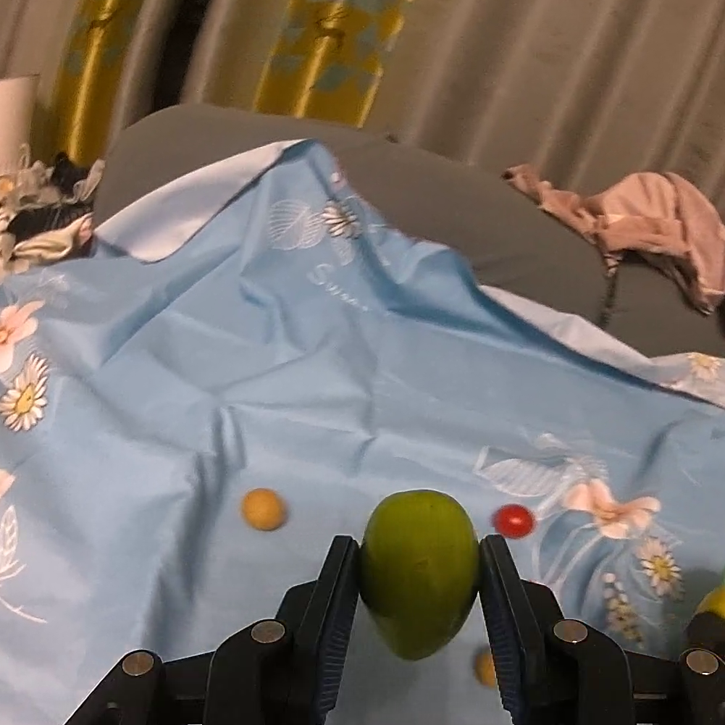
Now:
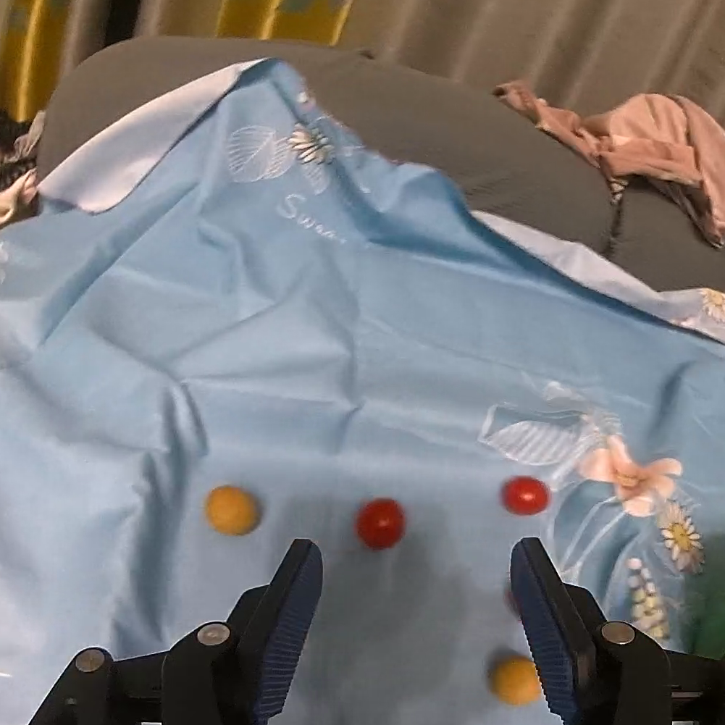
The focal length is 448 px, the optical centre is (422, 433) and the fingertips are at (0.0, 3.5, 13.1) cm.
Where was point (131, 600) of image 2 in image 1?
[175, 562]
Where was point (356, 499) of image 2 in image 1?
[368, 511]
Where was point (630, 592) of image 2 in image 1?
[604, 602]
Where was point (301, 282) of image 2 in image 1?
[329, 338]
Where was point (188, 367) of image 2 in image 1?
[234, 396]
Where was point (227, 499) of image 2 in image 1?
[261, 499]
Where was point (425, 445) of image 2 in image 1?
[429, 474]
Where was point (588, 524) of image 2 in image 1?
[568, 546]
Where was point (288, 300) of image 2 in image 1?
[318, 352]
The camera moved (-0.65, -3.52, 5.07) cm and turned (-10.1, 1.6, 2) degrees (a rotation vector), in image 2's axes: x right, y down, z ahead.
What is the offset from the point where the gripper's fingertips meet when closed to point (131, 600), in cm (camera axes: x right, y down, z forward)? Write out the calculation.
In image 1: (175, 562)
Lens distortion: too large to triangulate
Estimated depth ≈ 15.1 cm
Right of the camera ≈ -12.3 cm
Down from the camera ≈ 7.0 cm
From the fingertips = (right, down, depth) - fingertips = (-12.3, 7.0, 15.1) - (0.0, 3.5, 13.1) = (-12.3, 3.5, 2.0) cm
Is that point where the fingertips would close? no
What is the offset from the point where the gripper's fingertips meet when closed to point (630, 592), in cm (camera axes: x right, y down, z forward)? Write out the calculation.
In image 1: (604, 602)
Lens distortion: significant, but it mostly cancels in the depth
Corrected for the turn = (604, 602) rotated by (10.1, -1.6, -2) degrees = (586, 510)
Disparity in y = 510 - 592 = -82 px
Pixels from centre = 510 - 433 = 77 px
Depth = (focal length · move down - pixels from centre · move ahead) / disparity = (448 · (-3.52) - 77 · 5.07) / (-82) = (-1576.96 - 390.39) / (-82) = -1967.35 / (-82) = 24.0 cm
Right of the camera ≈ 12.7 cm
Down from the camera ≈ 9.7 cm
From the fingertips = (right, down, depth) - fingertips = (12.7, 9.7, 24.0) - (0.0, 3.5, 13.1) = (12.7, 6.2, 10.9) cm
Is that point where the fingertips would close? no
